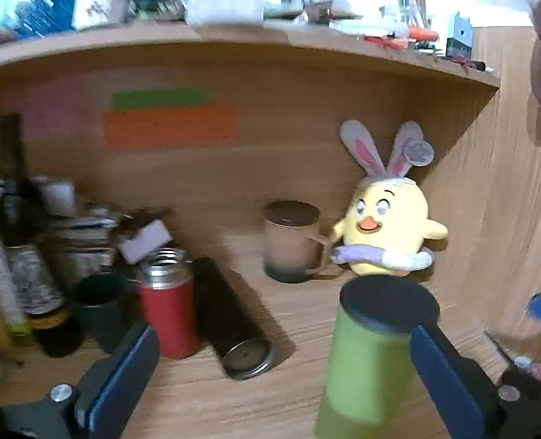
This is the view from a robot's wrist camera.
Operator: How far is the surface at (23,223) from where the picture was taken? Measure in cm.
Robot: 26.4
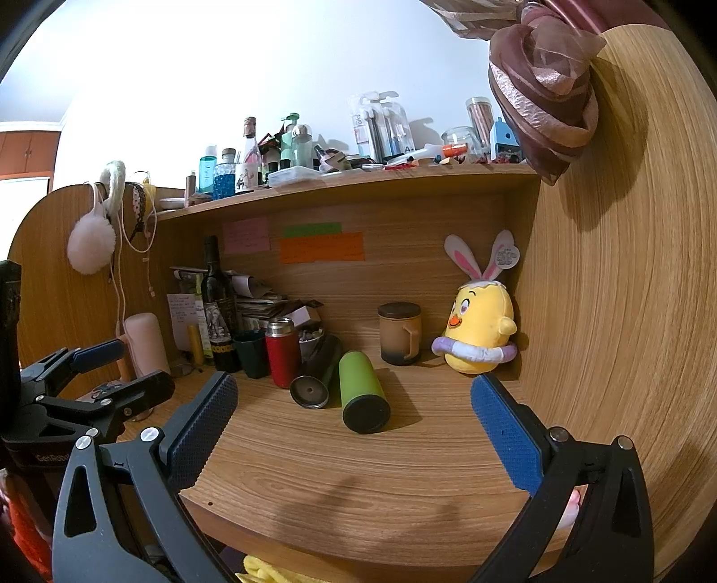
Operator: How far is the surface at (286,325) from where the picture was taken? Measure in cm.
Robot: 47.4
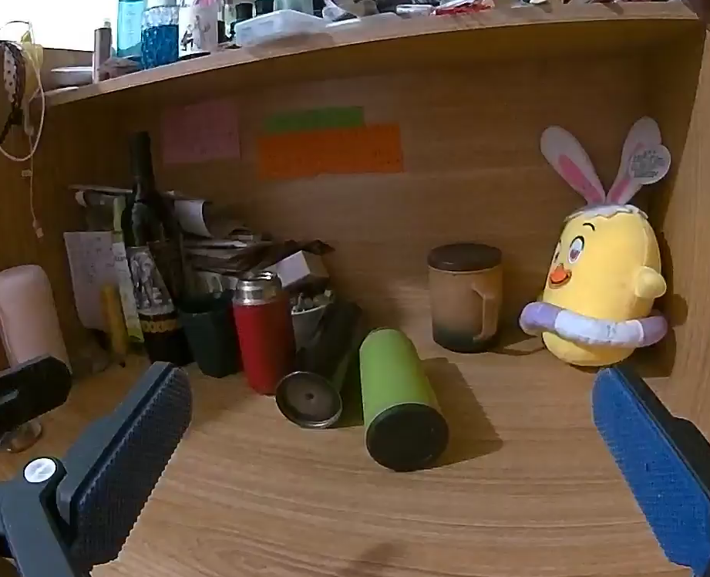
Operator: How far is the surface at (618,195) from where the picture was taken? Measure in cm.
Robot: 45.6
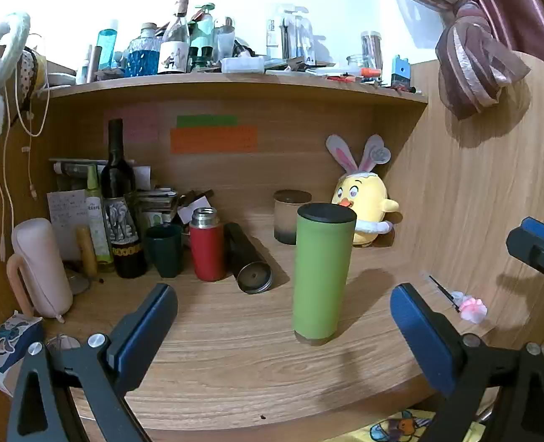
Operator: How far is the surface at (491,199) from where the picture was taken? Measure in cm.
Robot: 30.5
